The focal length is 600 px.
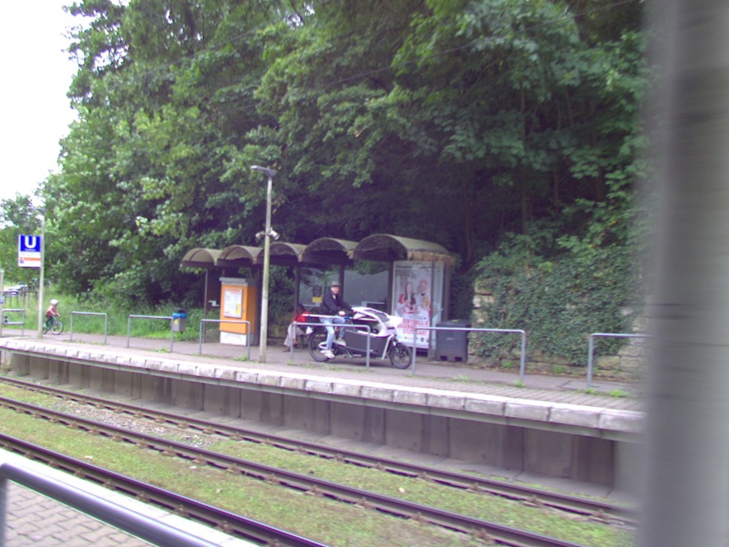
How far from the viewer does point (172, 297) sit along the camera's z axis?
940 inches

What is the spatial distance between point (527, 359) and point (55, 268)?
24397 mm

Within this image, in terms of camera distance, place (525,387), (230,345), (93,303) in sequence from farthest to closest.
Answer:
(93,303)
(230,345)
(525,387)

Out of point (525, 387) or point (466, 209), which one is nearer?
point (525, 387)

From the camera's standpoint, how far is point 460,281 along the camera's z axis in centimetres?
1495

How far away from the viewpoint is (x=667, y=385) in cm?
1097

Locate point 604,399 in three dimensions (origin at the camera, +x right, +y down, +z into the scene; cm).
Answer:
(352, 183, 954)

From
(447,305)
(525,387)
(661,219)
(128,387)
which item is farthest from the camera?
(128,387)

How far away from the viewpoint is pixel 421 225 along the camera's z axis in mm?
15447

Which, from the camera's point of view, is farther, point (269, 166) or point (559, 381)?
point (269, 166)

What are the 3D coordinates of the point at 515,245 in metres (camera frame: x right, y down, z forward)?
(3.65, -0.67, 15.43)

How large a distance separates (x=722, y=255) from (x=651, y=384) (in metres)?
2.36

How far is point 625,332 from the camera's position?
11.4 m

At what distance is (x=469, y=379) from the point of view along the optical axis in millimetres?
11832

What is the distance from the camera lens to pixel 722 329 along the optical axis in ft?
35.2

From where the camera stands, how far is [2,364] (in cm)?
1918

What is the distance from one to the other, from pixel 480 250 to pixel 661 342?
5.59 m

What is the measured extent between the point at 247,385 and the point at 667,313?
7558mm

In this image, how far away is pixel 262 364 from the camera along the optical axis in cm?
1307

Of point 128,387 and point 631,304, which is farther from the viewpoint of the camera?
point 128,387

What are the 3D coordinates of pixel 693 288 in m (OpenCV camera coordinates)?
(5.48, 0.26, 11.02)

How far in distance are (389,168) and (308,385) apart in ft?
24.4

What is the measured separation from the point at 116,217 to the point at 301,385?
13335 mm
